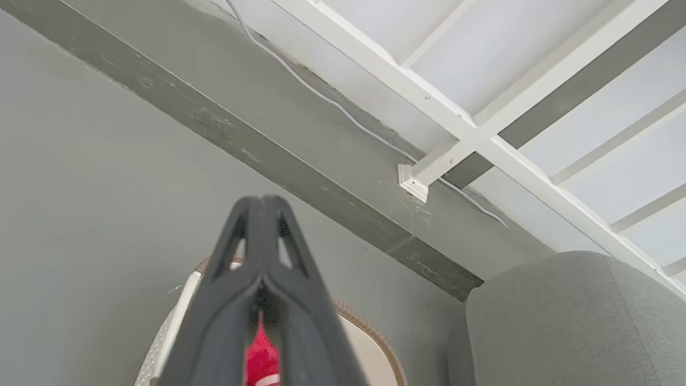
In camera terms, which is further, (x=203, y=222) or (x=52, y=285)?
(x=203, y=222)

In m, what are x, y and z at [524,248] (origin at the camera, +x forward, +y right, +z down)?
(1.186, 0.415, 0.130)

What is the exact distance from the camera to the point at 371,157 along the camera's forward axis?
0.958m

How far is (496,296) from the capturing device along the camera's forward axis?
2.475 feet

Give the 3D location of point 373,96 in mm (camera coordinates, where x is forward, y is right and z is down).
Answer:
(1099, 67, -223)

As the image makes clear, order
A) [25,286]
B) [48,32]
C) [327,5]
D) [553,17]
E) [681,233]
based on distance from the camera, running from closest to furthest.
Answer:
[25,286], [48,32], [327,5], [553,17], [681,233]

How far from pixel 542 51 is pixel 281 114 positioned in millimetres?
528

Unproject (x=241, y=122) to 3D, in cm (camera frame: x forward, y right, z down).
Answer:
(74.3, -16.7, -11.8)

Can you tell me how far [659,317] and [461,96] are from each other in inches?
22.13

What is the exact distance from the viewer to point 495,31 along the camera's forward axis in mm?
966

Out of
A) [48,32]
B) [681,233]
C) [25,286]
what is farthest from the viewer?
[681,233]

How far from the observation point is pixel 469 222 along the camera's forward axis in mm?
1077

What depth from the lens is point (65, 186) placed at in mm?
530

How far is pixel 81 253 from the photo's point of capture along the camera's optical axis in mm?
497

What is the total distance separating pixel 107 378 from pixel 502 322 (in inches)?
21.19

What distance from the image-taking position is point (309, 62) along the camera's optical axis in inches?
41.28

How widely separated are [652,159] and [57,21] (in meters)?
1.167

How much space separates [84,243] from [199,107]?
1.006 ft

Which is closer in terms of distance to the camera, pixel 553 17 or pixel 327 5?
pixel 327 5

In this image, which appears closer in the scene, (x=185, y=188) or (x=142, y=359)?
(x=142, y=359)

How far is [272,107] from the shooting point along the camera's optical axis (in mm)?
829

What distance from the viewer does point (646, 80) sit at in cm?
103.9

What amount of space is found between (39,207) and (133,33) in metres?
0.341
